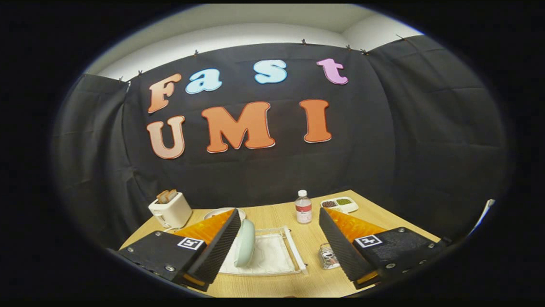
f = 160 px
- From the camera, how far is the toaster located at (170, 209)? Give it in centimeters.
- approx. 50.7 cm
- From the camera, how far is the wooden table located at (385, 218)? Give it in centimeters.
- approx. 47.2 cm
- From the camera, how far is the surface at (171, 100)? Give it in centimeters.
- approx. 70.1 cm
- From the camera, how far is the compartment tray located at (339, 203)? Give it in centimeters.
- approx. 66.1 cm
- From the camera, how far is the surface at (332, 50)? Give it in centimeters.
- approx. 71.9 cm
- From the camera, how far is the surface at (320, 162)? Give it in centimeters.
- approx. 79.1 cm
- Which is at a greater distance from the camera, the white dish rack located at (294, 249) or the surface at (363, 195)?
- the surface at (363, 195)
- Is the surface at (325, 109) nearer to the camera than the surface at (359, 211), or the other way round?
- the surface at (359, 211)
